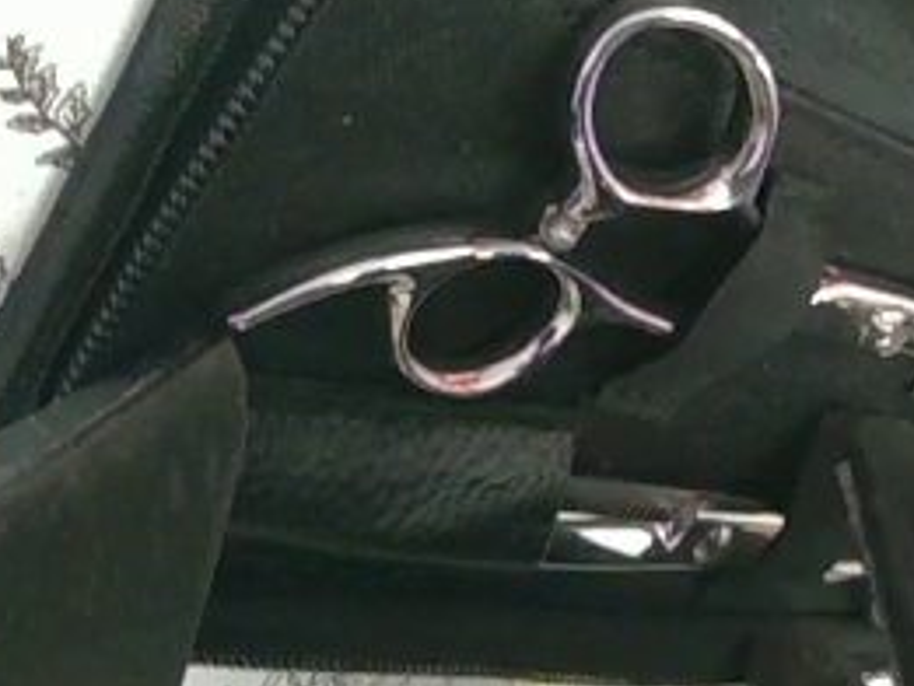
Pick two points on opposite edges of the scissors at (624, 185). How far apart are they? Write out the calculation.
Physical span ≈ 5.5 cm
Endpoints: (398, 367), (773, 67)
Apparent span = sqrt((773 - 398)^2 + (367 - 67)^2) = 480 px
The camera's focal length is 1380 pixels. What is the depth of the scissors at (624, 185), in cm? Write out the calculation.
Distance from the camera = focal length * physical span / apparent span = 1380 * 5.5 / 480 = 15.8 cm
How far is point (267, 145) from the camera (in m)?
0.14
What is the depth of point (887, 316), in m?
0.20
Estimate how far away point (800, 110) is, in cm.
17.5
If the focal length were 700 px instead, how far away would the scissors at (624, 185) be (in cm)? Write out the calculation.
Distance from the camera = focal length * physical span / apparent span = 700 * 5.5 / 480 = 8.0 cm
